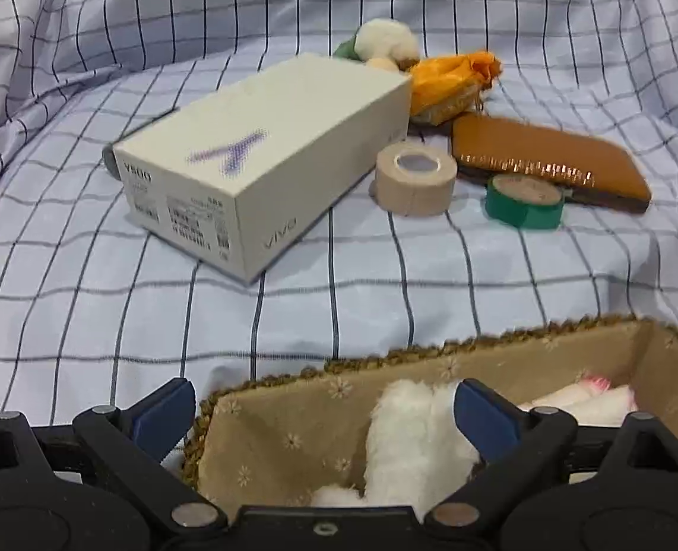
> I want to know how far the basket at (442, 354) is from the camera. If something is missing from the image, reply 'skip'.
Roughly 7.2 inches
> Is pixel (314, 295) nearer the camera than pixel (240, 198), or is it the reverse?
Pixel (240, 198)
